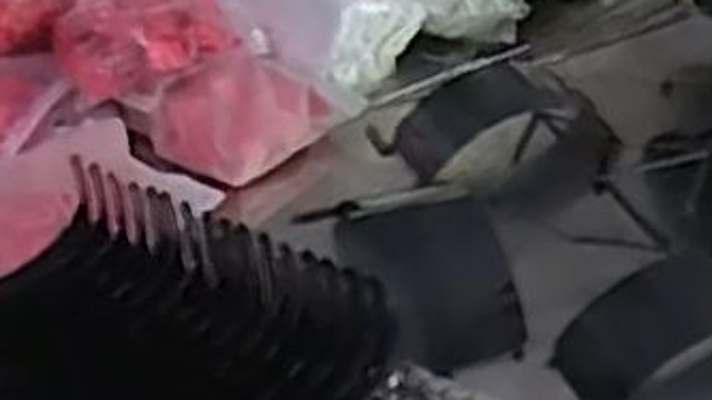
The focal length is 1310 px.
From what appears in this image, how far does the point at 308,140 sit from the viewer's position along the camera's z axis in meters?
0.915

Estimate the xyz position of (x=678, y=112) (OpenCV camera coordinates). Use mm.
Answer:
(253, -68, 1007)

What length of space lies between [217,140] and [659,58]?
0.388 meters

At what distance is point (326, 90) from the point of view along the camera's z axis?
3.068ft

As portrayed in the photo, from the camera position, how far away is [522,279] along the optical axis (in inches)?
34.33

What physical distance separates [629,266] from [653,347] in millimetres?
58

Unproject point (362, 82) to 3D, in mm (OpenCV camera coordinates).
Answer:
(5, -87, 963)

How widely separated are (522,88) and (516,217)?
0.139m

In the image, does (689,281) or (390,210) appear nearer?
(689,281)

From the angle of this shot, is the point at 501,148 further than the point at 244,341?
Yes

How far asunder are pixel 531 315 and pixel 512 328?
9.2 centimetres

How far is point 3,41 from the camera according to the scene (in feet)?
2.974

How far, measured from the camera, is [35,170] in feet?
2.728

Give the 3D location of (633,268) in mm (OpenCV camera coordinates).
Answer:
(167, 41, 778)

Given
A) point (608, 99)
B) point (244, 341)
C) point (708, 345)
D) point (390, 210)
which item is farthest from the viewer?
point (608, 99)

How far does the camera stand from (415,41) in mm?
1001

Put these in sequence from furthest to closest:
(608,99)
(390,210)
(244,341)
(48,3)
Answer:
1. (608,99)
2. (48,3)
3. (390,210)
4. (244,341)

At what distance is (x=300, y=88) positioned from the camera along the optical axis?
92.4 centimetres

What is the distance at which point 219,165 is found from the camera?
853 millimetres

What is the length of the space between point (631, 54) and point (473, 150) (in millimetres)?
246

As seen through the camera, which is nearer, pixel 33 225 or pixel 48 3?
pixel 33 225

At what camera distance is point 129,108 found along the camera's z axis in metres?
0.887

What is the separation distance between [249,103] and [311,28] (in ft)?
0.293
